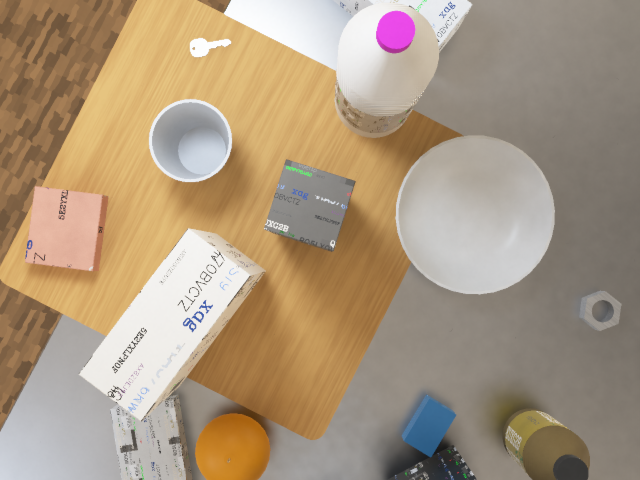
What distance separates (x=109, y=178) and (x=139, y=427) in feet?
0.918

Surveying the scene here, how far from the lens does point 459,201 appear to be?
3.269 ft

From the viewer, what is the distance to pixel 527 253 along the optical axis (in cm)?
97.6

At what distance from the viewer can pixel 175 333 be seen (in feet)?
2.579

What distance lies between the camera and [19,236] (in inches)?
39.42

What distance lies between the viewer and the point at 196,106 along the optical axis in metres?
0.925

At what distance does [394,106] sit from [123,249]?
1.246 ft

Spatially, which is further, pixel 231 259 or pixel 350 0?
pixel 350 0

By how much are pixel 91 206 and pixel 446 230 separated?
39.5 cm

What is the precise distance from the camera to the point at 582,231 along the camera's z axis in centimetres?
100.0

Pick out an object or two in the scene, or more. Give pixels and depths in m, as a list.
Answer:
- bottle [383,67]: 0.730 m

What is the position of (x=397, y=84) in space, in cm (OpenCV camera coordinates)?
(6.6, -13.2, 74.8)

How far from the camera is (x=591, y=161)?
1.001m

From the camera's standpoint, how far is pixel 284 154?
100.2cm

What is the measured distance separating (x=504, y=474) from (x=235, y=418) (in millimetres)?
311

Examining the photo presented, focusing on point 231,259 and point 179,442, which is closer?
point 231,259

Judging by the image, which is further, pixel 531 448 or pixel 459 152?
pixel 459 152

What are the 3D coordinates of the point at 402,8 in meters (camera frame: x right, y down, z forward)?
(0.070, -0.198, 0.755)
